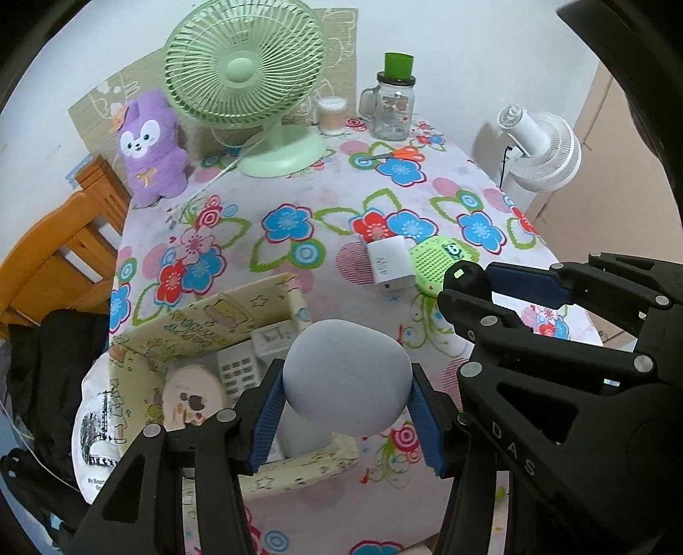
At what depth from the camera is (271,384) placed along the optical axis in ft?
0.314

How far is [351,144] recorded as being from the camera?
44.9 centimetres

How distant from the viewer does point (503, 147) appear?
74.6 centimetres

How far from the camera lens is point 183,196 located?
1.310ft

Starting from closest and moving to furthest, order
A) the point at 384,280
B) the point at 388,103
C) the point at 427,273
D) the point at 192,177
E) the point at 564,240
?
the point at 384,280 → the point at 427,273 → the point at 388,103 → the point at 192,177 → the point at 564,240

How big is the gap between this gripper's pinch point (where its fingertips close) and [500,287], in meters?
0.099

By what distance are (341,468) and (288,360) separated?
90 millimetres

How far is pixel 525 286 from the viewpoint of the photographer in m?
0.113

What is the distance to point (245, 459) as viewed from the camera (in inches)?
2.40

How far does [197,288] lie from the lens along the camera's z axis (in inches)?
12.22

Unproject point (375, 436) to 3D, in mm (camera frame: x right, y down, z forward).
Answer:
(32, 138, 234)

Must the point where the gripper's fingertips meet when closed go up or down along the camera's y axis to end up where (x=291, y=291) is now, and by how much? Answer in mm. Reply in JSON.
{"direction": "up", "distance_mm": 40}

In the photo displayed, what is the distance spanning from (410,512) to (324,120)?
2.090 feet

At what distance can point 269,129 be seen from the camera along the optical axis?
377mm

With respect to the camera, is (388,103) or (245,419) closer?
(245,419)

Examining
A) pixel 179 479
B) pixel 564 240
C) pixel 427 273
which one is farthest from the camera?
pixel 564 240

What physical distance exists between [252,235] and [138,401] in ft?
0.856

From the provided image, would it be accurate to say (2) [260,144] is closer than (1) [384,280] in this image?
No

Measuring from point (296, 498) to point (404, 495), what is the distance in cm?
10.9

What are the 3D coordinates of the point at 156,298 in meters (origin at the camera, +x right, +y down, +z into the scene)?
(-0.266, 0.000, 0.304)

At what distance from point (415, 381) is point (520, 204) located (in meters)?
1.506

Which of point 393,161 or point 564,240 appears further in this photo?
point 564,240

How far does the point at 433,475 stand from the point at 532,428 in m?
0.228

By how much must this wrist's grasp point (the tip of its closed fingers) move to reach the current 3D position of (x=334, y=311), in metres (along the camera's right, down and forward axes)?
(-0.010, -0.021, 0.164)

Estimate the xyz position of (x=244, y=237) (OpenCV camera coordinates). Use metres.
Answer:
(-0.140, -0.087, 0.345)

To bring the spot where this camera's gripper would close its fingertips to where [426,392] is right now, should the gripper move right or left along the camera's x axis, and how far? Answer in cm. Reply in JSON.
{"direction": "right", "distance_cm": 3.1}

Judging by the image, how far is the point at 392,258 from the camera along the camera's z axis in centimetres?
29.1
